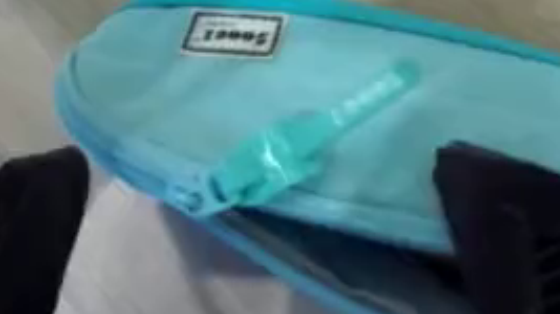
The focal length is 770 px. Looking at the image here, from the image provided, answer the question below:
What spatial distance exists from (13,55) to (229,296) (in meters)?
0.137

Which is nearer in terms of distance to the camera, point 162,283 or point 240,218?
point 240,218

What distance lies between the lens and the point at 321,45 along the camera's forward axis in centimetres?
24.5

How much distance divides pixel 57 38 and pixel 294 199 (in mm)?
160

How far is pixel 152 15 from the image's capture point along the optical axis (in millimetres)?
266

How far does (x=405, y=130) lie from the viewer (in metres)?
0.227

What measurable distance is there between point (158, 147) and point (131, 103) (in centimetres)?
2.3

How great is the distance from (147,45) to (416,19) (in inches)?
3.62

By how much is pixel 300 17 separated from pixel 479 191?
0.352 ft

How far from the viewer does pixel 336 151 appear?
0.218 meters

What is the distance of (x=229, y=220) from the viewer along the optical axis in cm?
21.5

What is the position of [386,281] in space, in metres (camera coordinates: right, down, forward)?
(0.029, 0.034, 0.215)

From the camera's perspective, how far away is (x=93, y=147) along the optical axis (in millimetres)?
229

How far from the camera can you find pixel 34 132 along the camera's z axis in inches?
12.86

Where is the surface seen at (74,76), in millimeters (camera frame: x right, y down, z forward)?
(-67, -26, 245)

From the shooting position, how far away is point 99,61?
0.251 m

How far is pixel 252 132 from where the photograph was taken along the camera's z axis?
218mm

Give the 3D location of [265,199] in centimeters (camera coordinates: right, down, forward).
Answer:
(-0.4, 1.1, 20.5)

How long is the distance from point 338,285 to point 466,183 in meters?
0.052
